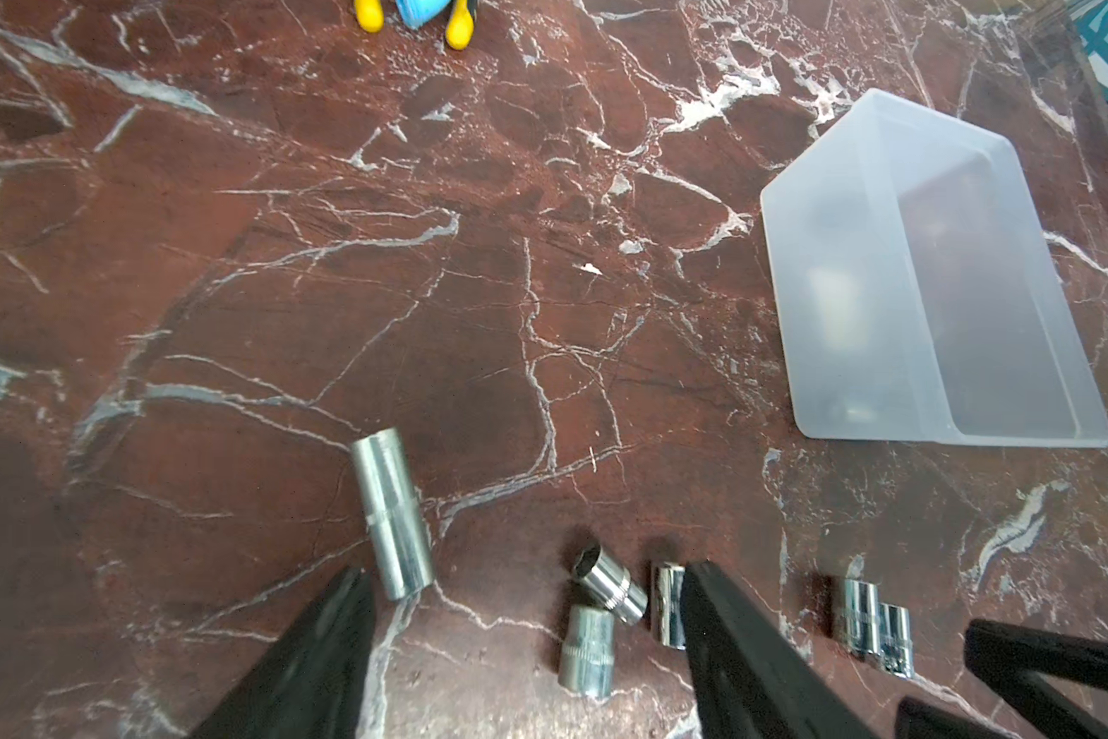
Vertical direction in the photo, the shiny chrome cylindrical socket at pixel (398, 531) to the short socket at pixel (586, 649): down.
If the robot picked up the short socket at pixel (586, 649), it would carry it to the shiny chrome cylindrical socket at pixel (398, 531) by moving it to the left in the frame.
